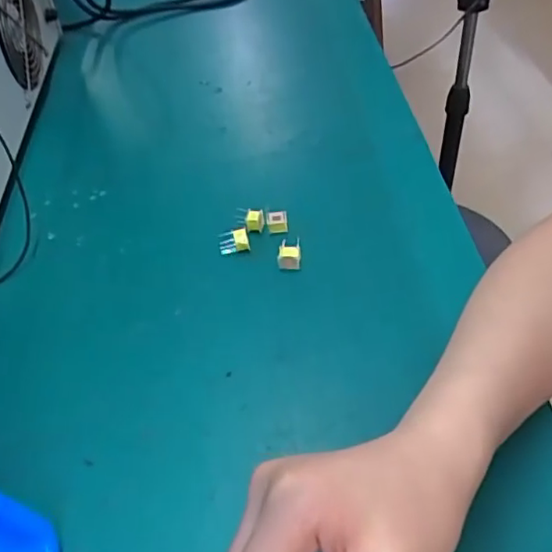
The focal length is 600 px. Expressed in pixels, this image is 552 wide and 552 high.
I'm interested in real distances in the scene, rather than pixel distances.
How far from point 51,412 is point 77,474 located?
5.5 centimetres

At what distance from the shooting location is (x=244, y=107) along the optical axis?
61.7 cm

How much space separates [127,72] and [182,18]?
0.349ft

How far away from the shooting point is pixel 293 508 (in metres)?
0.222

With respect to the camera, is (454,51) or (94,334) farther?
(454,51)

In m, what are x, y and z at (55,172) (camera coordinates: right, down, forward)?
(-0.220, -0.103, 0.598)

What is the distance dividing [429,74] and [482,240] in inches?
20.06

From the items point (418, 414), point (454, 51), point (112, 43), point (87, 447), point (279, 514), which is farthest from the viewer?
point (454, 51)

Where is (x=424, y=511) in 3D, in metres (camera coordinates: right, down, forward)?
(0.058, 0.092, 0.237)

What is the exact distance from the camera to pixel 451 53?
41.52 inches

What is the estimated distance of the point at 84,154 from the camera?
639 mm

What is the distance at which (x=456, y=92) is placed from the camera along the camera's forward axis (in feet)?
3.596

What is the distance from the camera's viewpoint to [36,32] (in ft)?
2.135

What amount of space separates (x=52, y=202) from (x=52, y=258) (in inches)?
3.05

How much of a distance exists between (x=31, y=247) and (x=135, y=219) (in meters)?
0.090

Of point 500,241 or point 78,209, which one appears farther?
point 500,241

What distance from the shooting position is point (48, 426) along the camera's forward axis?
0.390 m

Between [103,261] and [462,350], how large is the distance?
0.951 ft

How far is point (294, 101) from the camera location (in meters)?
0.624

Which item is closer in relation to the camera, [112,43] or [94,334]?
[94,334]

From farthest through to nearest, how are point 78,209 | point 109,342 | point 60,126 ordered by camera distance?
1. point 60,126
2. point 78,209
3. point 109,342

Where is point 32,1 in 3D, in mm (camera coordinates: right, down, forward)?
(-269, -303, 655)

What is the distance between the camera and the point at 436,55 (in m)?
1.041
